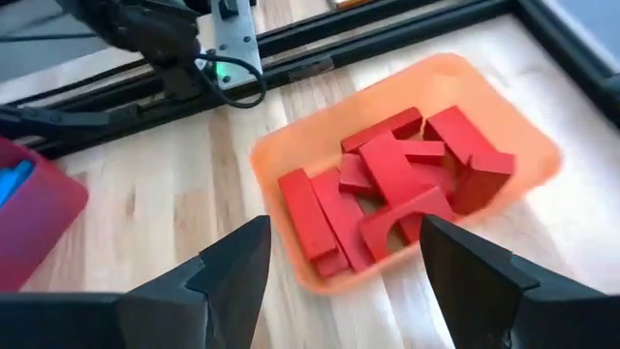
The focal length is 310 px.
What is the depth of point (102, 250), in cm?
30.3
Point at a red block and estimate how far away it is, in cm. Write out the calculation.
Position in the image: (315, 236)
Edge pixels: (291, 220), (321, 208)
Size in pixels = √((321 − 291)² + (220 − 208)²) = 32 px
Physical size ≈ 2.5 cm
Depth = focal length × physical size ÷ size in pixels = 310 × 2.5 ÷ 32 = 24.2 cm
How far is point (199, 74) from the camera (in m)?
0.322
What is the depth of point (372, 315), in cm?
23.2
